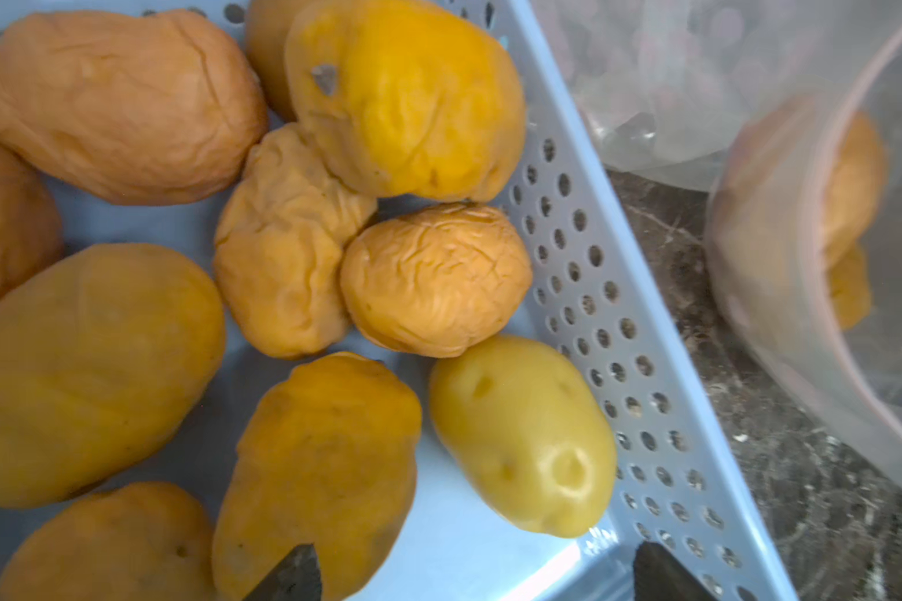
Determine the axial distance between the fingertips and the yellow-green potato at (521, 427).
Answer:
58 millimetres
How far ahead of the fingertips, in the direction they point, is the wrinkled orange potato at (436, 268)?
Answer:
70 millimetres
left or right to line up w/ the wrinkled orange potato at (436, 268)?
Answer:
left
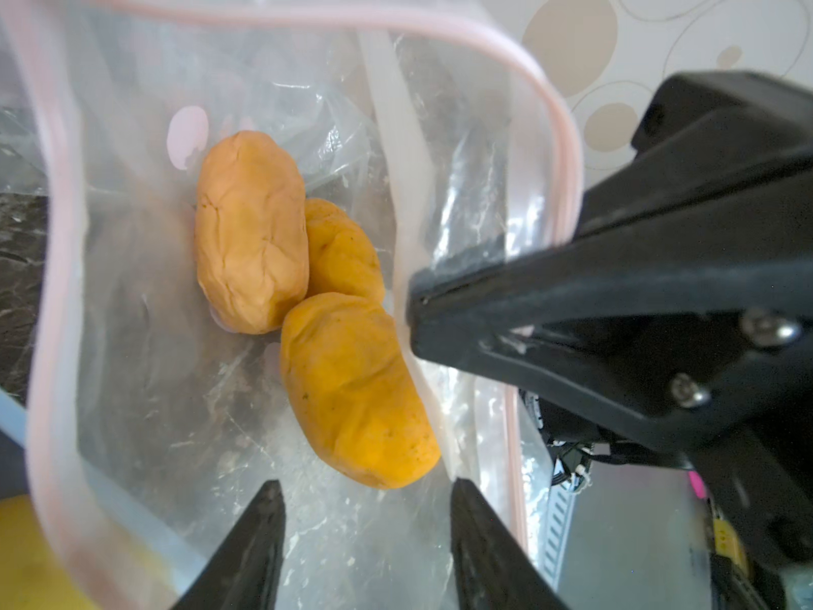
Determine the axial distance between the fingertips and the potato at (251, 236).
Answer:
70 millimetres
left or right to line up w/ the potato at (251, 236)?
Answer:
left
